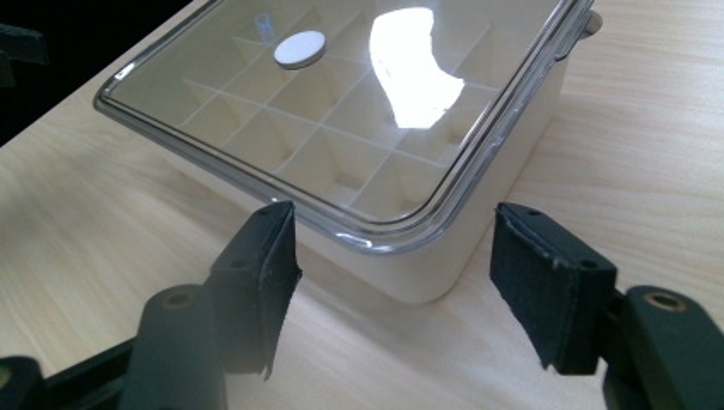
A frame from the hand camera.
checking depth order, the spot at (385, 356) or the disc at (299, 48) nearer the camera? The nearer one is the spot at (385, 356).
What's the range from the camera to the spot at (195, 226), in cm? Roughly 28.6 cm from the viewpoint.
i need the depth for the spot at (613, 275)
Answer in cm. I'd say 6.7 cm.
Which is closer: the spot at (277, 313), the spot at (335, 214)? Going with the spot at (277, 313).
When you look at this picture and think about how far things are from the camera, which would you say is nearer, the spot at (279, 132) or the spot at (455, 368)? Looks like the spot at (455, 368).
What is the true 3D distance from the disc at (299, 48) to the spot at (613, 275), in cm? They're about 22.1 cm apart.
